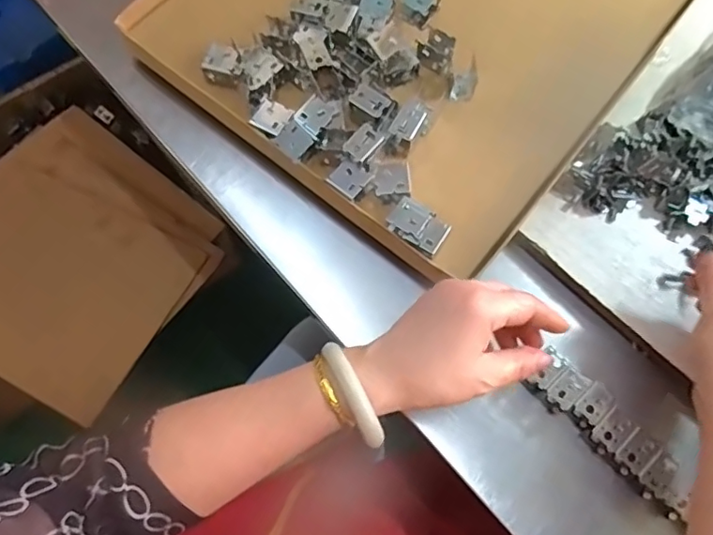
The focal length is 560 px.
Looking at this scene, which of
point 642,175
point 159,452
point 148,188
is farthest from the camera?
point 148,188

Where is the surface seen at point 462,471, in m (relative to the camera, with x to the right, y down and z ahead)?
(0.088, 0.171, 0.466)

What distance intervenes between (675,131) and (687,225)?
8.9 centimetres

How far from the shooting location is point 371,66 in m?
0.52

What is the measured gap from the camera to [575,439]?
0.46 metres

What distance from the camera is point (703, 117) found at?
51.1 cm

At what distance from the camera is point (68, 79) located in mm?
1118

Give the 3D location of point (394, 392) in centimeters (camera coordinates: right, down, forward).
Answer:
(2.3, 7.6, 33.7)

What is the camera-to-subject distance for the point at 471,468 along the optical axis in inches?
18.27

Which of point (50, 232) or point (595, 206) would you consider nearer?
point (595, 206)

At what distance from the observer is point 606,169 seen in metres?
0.52

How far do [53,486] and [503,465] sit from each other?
13.12 inches

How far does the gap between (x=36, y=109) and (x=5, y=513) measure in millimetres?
1050

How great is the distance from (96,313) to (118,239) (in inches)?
5.17

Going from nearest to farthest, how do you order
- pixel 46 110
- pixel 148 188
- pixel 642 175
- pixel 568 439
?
pixel 568 439
pixel 642 175
pixel 148 188
pixel 46 110

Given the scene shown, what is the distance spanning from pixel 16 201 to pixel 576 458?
933 millimetres

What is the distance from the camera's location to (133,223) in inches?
38.04

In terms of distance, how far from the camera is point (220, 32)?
60.2 cm

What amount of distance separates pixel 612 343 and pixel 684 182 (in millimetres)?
161

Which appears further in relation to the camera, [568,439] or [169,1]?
[169,1]

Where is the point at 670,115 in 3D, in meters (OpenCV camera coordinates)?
(0.291, -0.140, 0.518)

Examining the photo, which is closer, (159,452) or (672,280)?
(159,452)

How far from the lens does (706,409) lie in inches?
14.56
